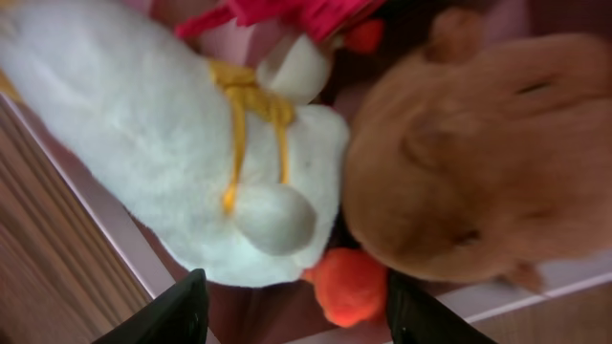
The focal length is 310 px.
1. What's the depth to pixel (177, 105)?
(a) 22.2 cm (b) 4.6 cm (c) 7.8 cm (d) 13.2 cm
(c)
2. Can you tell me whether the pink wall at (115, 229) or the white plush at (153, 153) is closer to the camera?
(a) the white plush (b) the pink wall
(a)
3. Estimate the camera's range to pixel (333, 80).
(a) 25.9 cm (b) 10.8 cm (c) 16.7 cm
(c)
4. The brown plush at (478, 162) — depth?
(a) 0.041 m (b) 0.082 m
(b)
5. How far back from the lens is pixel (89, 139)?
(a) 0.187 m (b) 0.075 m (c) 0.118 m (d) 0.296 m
(b)
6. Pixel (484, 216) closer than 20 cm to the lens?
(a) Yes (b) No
(a)
